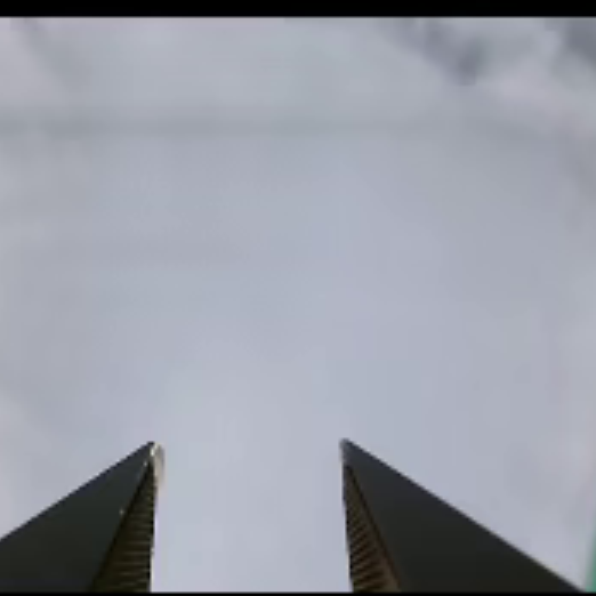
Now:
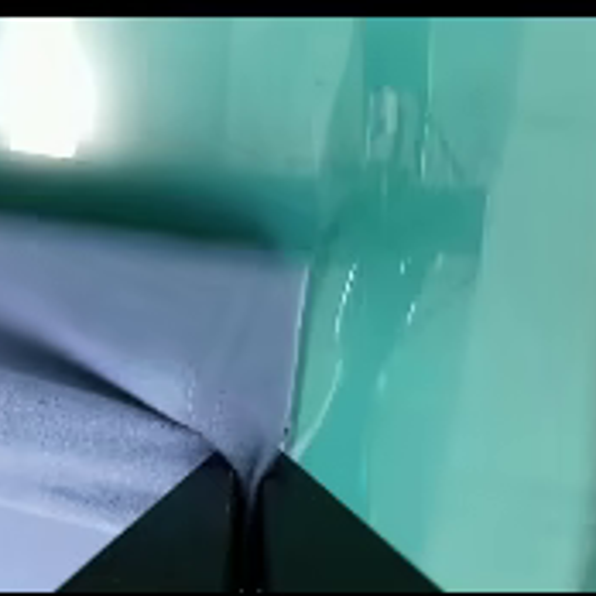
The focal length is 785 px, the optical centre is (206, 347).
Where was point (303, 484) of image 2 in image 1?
on the gripper
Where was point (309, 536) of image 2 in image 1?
on the gripper
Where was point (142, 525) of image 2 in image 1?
on the gripper
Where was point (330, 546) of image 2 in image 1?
on the gripper
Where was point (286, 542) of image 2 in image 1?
on the gripper
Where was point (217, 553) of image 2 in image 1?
on the gripper
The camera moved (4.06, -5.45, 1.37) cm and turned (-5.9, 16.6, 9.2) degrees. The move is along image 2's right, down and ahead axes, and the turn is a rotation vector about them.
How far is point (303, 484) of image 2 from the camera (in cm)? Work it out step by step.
In image 1: it moves with the camera, so can't triangulate
Depth by eye ≈ 14.3 cm
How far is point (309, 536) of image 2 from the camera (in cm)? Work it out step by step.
In image 1: it moves with the camera, so can't triangulate
Depth by eye ≈ 12.3 cm
